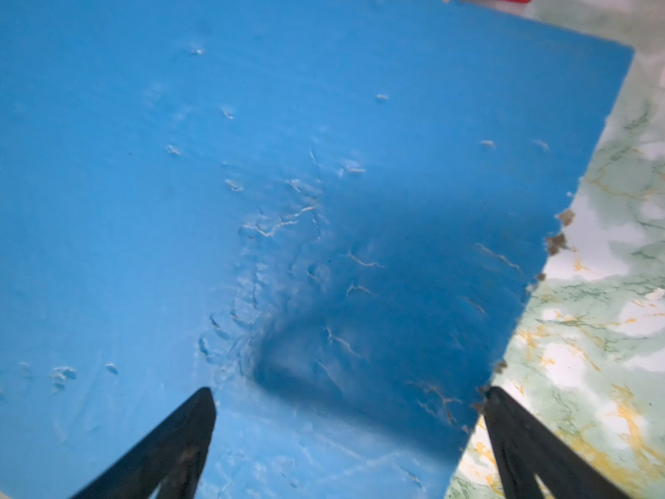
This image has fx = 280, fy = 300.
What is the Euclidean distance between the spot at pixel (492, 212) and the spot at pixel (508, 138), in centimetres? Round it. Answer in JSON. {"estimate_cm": 2}
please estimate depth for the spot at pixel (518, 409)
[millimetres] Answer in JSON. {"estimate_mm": 77}
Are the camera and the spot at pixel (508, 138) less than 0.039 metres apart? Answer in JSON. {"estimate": false}
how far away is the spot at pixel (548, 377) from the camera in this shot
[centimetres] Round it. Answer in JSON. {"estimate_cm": 20}
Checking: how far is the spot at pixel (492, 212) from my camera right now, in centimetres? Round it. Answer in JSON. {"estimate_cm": 9}
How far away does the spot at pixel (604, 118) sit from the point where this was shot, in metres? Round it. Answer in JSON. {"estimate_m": 0.08}
